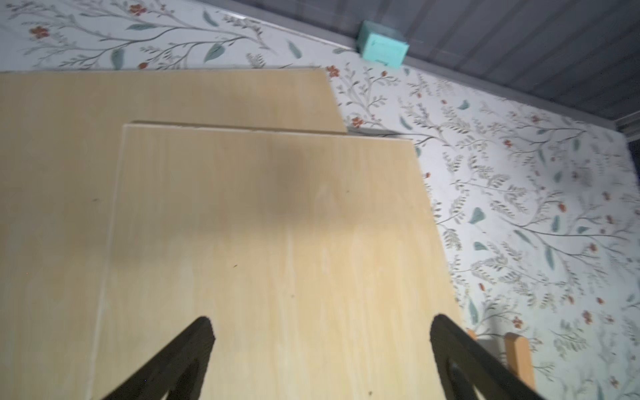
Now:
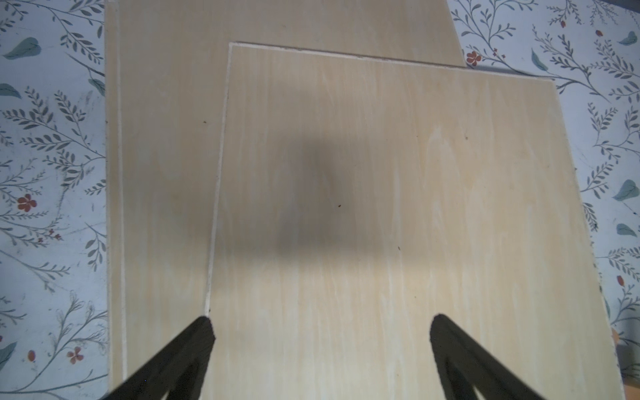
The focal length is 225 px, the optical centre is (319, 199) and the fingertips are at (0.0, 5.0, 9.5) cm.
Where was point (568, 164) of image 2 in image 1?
[427, 204]
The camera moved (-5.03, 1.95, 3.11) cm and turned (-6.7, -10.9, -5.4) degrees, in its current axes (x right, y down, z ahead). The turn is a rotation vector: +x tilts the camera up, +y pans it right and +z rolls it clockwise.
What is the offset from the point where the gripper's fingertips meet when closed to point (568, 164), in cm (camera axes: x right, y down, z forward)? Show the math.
In image 1: (427, 204)
Lens distortion: small
Corrected for the turn = (427, 204) rotated by (6.7, 10.9, 5.4) degrees = (486, 190)
Disparity in x = 486 - 568 = -82 px
Pixels from centre = 486 - 319 = 167 px
Depth = (focal length · move right - pixels from centre · move ahead) / disparity = (225 · (-5.03) - 167 · 3.11) / (-82) = (-1131.75 - 519.37) / (-82) = -1651.12 / (-82) = 20.1 cm
Right of the camera = (x - centre x) · depth / focal length = (568 - 319) · 20.1 / 225 = 22.2 cm
Down from the camera = (y - centre y) · depth / focal length = (164 - 199) · 20.1 / 225 = -3.1 cm
Offset = (right, down, depth) - fingertips = (22.2, -3.1, 20.1) - (0.0, 5.0, 9.5) = (22.2, -8.1, 10.6) cm
Is that point where the fingertips would close? no
